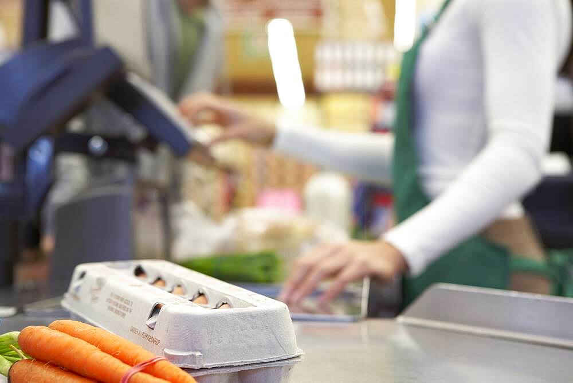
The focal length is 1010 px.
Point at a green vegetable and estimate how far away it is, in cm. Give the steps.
Location: (240, 267)
Endpoints: (180, 264), (281, 268)
Size in the image = √((281 - 180)² + (268 - 264)²) = 101 px
Physical size ≈ 16.5 cm
Depth = focal length × physical size / size in the image = 1010 × 16.5 / 101 = 165.0 cm
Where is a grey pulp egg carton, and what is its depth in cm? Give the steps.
Location: (180, 319)
Endpoints: (70, 284), (301, 351)
Size in the image = √((301 - 70)² + (351 - 284)²) = 241 px
Physical size ≈ 24.1 cm
Depth = focal length × physical size / size in the image = 1010 × 24.1 / 241 = 101.0 cm
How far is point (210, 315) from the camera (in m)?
0.987
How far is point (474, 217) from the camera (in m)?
1.437
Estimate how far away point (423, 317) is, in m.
1.342
